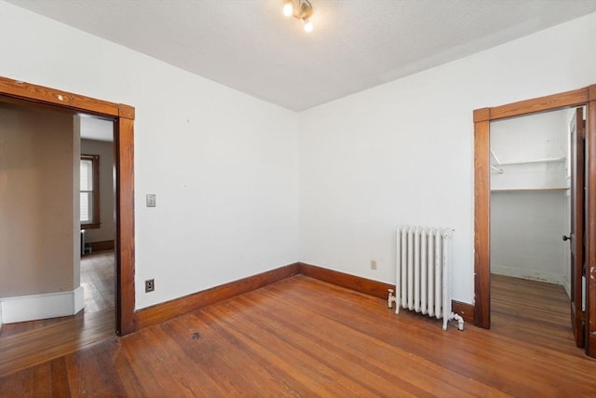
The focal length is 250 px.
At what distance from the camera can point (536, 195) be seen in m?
3.46

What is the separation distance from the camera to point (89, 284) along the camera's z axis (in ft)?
11.3

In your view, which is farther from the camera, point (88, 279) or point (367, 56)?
point (88, 279)

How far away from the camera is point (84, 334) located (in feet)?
7.07

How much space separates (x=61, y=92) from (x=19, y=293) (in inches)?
81.4

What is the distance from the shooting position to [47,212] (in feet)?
8.41

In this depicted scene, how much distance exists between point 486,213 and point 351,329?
5.17 ft

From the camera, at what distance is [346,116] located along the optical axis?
3156mm

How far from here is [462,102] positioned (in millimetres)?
2314

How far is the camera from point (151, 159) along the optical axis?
2.26 metres

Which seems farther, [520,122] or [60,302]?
[520,122]

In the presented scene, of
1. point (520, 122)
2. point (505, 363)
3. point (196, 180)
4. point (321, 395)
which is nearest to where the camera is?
point (321, 395)

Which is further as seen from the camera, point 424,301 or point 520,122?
point 520,122

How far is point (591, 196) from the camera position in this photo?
176 cm

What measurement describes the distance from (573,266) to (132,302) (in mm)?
3846

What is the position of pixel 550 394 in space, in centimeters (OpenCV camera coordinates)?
(149, 115, 144)

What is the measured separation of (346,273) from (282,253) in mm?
944

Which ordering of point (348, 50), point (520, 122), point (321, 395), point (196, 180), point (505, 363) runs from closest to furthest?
point (321, 395) → point (505, 363) → point (348, 50) → point (196, 180) → point (520, 122)

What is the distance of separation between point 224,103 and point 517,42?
9.17 ft

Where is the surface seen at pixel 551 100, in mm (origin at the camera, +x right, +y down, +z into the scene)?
(1972, -767, 1906)

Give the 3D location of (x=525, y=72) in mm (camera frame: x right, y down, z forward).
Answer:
(1877, -1044, 2021)

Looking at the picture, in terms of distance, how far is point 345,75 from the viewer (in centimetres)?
260

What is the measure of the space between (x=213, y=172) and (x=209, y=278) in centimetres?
116
